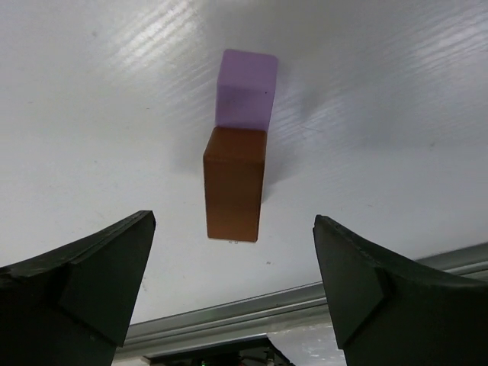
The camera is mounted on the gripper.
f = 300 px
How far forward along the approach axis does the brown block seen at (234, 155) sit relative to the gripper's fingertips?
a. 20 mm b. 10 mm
a
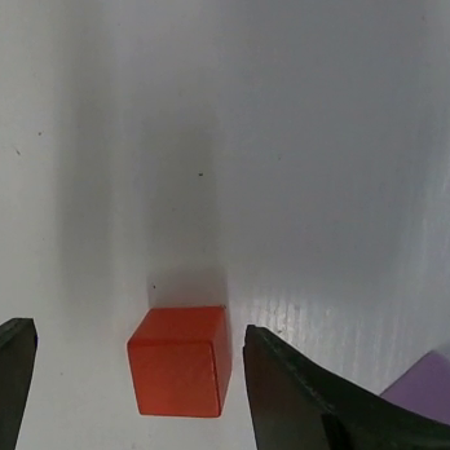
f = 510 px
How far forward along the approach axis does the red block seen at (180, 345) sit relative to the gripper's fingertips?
6 mm
